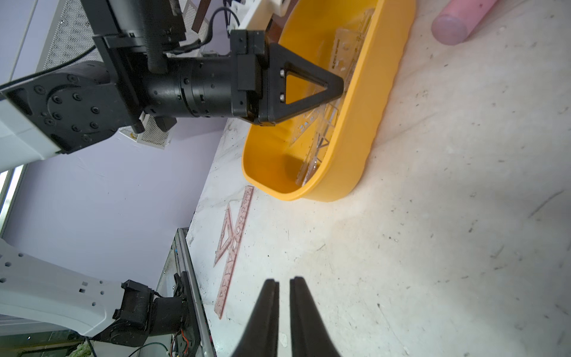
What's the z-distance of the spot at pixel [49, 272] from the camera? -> The camera is 29.4 cm from the spot at pixel [49, 272].
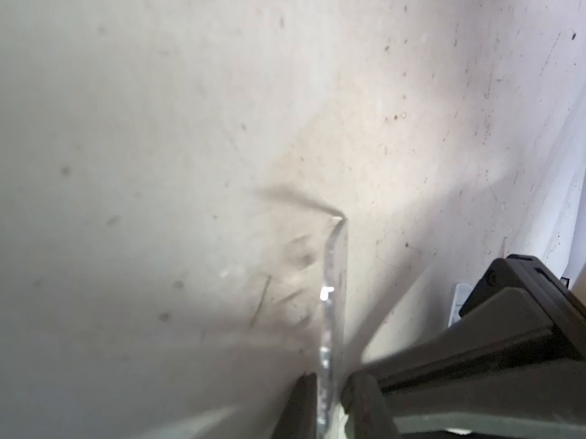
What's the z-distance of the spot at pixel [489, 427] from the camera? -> The camera is 9.3 cm from the spot at pixel [489, 427].
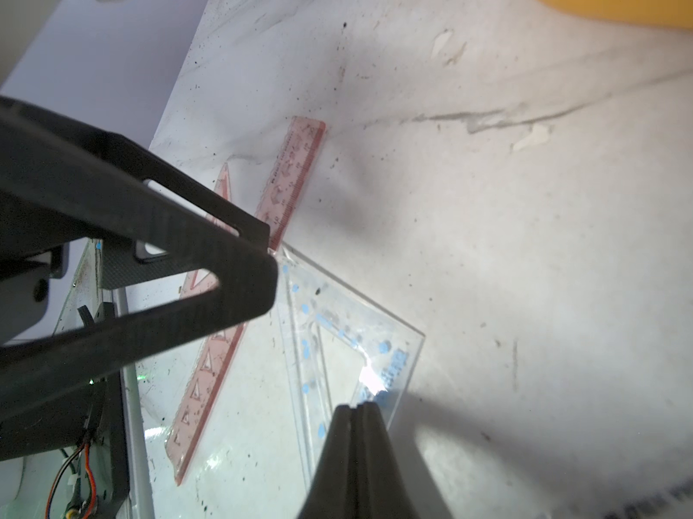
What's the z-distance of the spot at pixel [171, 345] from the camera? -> The camera is 7.5 cm from the spot at pixel [171, 345].
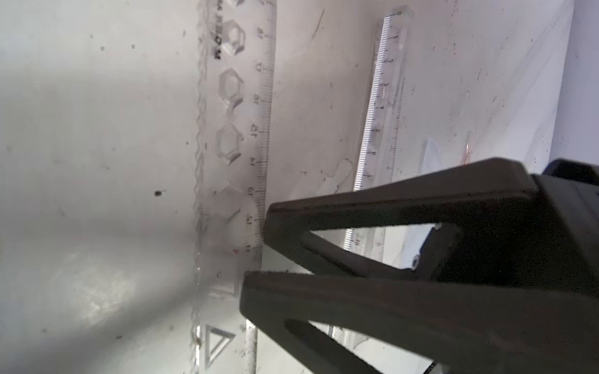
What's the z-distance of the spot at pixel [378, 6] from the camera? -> The camera is 18.5 cm from the spot at pixel [378, 6].
